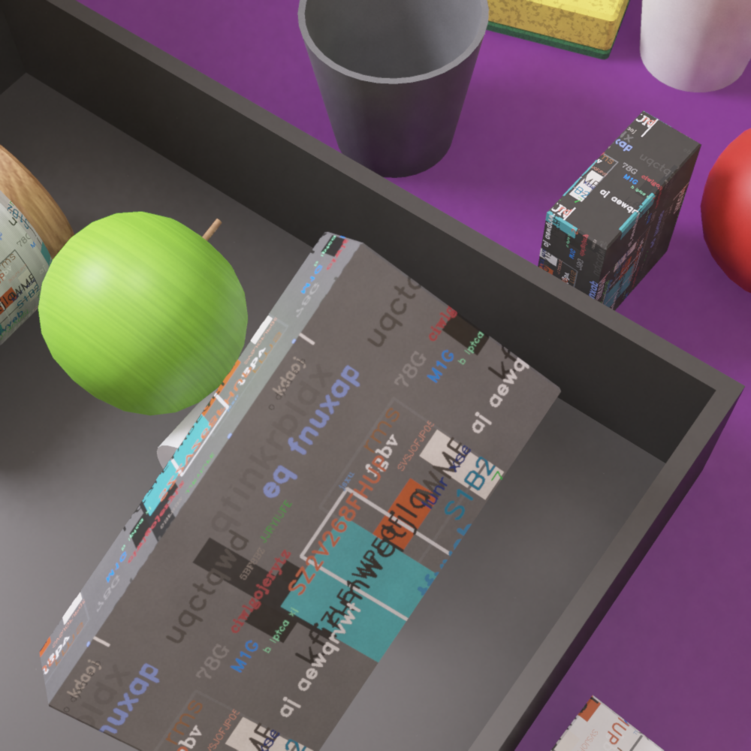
what is distance of the cup at 393,47 to the camera -> The cup at 393,47 sits about 60.8 cm away.
how far is it the cup at 393,47 to the box at 620,212 -> My estimate is 17.5 cm.
Does the gap between the lens and the box at 620,212 exceed 60 cm? Return a boolean. -> false
From where this photo was taken, how far away is the spot at 91,683? -> 36.9 cm or so.
By how much does the camera's distance to the spot at 376,723 exceed its distance to the spot at 488,469? -> Around 7.2 cm deeper.
